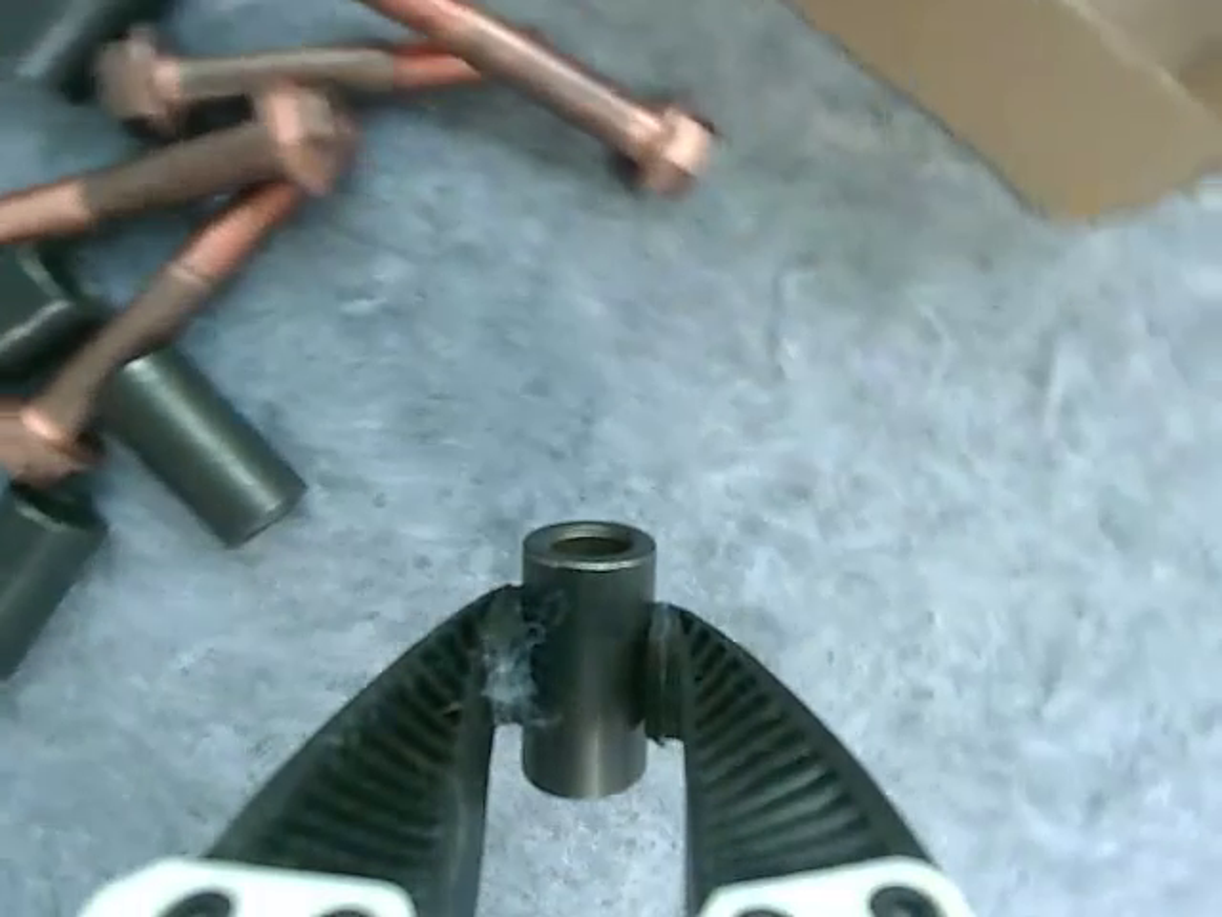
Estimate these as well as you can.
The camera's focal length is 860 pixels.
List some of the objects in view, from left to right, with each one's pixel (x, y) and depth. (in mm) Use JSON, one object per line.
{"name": "copper bolt", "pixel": [44, 440], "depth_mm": 147}
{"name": "copper bolt", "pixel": [140, 81], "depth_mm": 141}
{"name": "copper bolt", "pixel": [296, 134], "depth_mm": 138}
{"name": "copper bolt", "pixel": [669, 148], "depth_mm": 147}
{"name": "brown cardboard box", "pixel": [1087, 107], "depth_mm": 127}

